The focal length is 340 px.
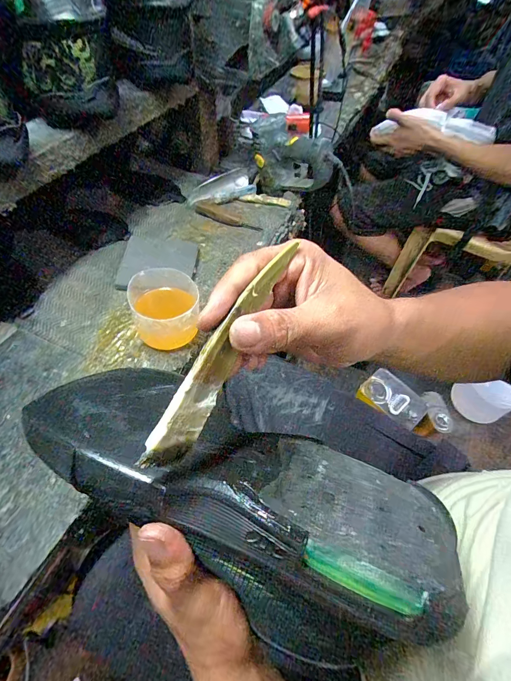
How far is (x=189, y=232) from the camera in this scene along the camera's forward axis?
2.044 ft

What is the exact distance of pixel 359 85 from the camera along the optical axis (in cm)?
104.0

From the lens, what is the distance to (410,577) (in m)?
0.158

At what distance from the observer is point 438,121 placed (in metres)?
0.788

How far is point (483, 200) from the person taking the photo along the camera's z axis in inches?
35.02

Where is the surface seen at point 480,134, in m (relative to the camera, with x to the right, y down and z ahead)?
(0.544, -0.498, 0.816)

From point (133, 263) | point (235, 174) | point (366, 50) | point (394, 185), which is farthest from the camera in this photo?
point (366, 50)

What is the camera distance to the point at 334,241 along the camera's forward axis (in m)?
1.173

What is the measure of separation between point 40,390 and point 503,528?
51.9 centimetres

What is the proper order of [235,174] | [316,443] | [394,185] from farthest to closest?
1. [394,185]
2. [235,174]
3. [316,443]

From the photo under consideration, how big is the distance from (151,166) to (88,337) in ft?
1.217

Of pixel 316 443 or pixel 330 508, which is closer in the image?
pixel 330 508

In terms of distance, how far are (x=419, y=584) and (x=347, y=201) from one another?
1037 mm

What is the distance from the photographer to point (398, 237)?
110.8cm

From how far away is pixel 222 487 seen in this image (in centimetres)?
17.7

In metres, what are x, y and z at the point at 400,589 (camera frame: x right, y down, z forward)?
(0.067, 0.115, 0.156)

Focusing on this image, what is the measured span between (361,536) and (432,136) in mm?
940

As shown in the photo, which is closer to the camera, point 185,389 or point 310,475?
point 185,389

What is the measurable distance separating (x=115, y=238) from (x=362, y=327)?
0.565 metres

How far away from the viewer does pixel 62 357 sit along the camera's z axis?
47.5cm

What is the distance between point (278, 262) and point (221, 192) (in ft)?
1.860

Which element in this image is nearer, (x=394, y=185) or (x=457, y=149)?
(x=457, y=149)

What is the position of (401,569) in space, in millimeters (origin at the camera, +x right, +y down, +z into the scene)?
(69, 109, 160)
